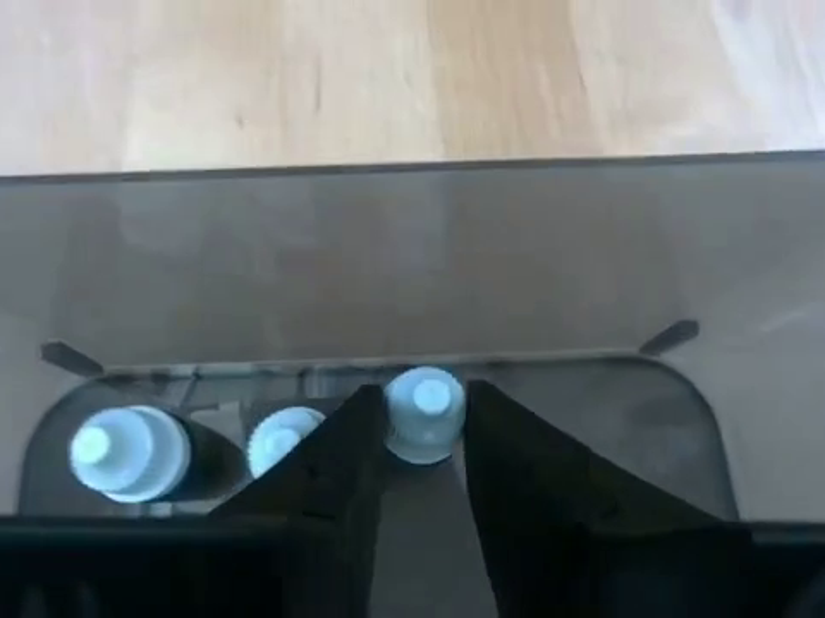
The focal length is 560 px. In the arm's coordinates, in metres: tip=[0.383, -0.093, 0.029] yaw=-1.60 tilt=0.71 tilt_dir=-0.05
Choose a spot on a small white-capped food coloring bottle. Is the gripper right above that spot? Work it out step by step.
Small white-capped food coloring bottle: at (420, 409)
Spot straight below the gripper: (426, 411)
Offset right in the image ≈ -0.002 m
Offset up in the image ≈ -0.002 m
Image right, in the arm's axes = (cos(yaw), sin(yaw)) = (cos(-1.60), sin(-1.60)) = (-0.029, -1.000)
Image up, in the arm's axes = (-sin(yaw), cos(yaw)) = (1.000, -0.029)
Move = offset right × image right + offset up × image up = -0.002 × (-0.029, -1.000) + (-0.002) × (1.000, -0.029) = (-0.002, 0.002) m
Target = tip + move = (0.383, -0.093) + (-0.002, 0.002) = (0.381, -0.091) m
Distance to move = √((-0.002)² + 0.002²) = 0.003 m
Lined up (within 0.02 m)? 0.003 < 0.02, so yes
